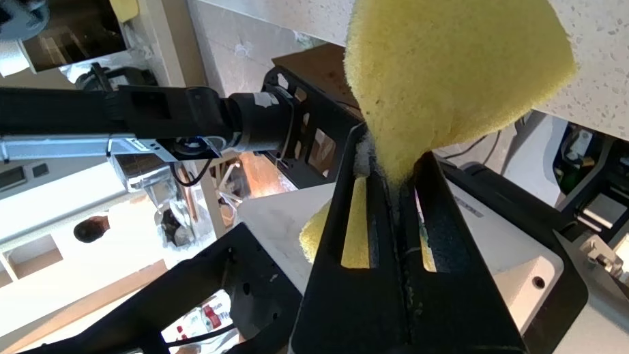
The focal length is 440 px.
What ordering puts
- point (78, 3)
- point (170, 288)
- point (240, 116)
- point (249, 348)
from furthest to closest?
1. point (78, 3)
2. point (240, 116)
3. point (170, 288)
4. point (249, 348)

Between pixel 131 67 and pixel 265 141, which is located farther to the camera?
pixel 131 67

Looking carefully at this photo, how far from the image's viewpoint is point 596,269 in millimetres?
387

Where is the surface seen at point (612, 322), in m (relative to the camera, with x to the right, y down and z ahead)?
(0.238, 0.116, 0.341)

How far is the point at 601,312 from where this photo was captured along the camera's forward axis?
13.66 inches

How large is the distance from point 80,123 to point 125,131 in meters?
0.04

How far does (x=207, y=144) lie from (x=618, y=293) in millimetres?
464

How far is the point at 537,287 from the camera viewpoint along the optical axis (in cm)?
39.5

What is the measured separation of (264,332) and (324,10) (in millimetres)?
365

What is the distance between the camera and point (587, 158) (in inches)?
37.64

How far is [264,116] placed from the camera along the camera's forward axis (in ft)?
2.05

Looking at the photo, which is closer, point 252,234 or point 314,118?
point 252,234

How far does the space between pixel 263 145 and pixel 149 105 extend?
0.568 feet

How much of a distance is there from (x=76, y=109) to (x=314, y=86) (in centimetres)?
30.4

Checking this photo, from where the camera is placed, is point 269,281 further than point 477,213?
No

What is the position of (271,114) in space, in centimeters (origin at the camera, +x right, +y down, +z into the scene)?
(-6.1, -8.9, 63.1)

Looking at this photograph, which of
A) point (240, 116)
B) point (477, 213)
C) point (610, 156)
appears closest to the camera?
point (477, 213)

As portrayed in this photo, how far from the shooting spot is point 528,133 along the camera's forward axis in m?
1.05

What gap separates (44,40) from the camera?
1238 mm

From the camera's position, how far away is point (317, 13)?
50.9cm

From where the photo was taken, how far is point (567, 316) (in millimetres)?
375

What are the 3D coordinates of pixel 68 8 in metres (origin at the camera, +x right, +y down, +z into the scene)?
(-0.673, -0.464, 1.230)

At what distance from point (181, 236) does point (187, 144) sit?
1.46m
